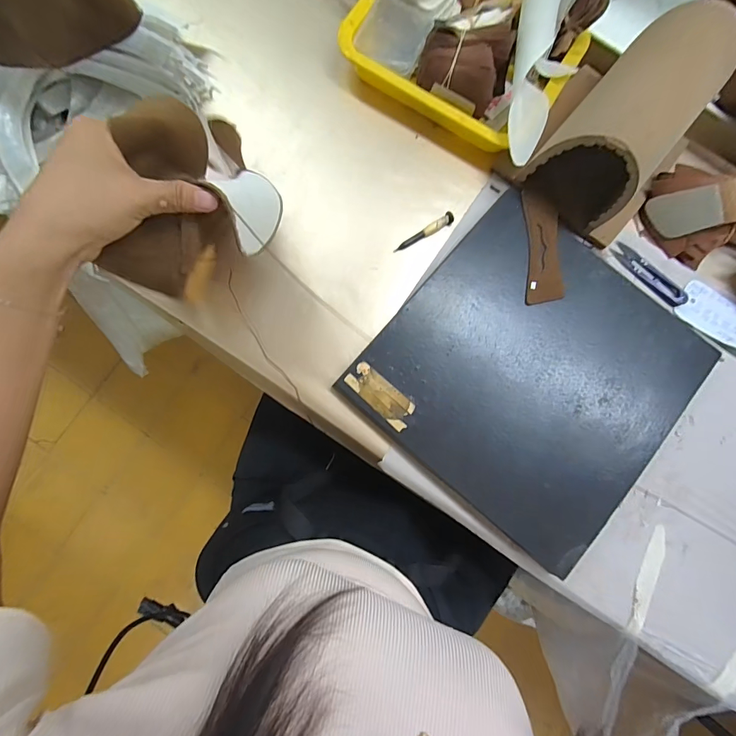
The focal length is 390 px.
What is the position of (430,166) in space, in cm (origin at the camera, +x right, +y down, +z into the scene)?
(7.7, -24.7, 48.1)

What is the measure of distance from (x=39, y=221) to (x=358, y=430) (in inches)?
12.51

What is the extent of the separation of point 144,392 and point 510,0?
1203 millimetres

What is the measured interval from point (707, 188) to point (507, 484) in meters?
0.385

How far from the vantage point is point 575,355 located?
17.00 inches

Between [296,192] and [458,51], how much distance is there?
228 millimetres

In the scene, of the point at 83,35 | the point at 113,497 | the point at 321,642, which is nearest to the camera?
the point at 321,642

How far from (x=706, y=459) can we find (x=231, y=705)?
51.1 cm

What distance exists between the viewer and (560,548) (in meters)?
0.404

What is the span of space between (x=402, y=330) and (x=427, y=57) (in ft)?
0.984

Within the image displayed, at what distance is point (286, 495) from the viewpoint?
1.521 ft

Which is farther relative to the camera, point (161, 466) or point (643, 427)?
point (161, 466)

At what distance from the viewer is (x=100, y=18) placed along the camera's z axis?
0.355m

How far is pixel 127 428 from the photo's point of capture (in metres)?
1.159

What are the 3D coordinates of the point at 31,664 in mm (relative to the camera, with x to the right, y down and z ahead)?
(-160, 141, 187)

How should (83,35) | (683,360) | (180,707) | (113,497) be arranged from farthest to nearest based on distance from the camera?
(113,497) > (683,360) > (83,35) > (180,707)

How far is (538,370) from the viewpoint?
16.87 inches

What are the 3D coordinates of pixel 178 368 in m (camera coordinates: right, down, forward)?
(-0.566, 0.003, 1.173)

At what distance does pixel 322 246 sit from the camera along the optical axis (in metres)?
0.464

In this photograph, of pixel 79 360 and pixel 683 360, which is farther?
pixel 79 360

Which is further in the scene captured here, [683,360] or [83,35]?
[683,360]

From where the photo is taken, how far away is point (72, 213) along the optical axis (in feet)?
0.772

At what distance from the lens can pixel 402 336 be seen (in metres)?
0.428
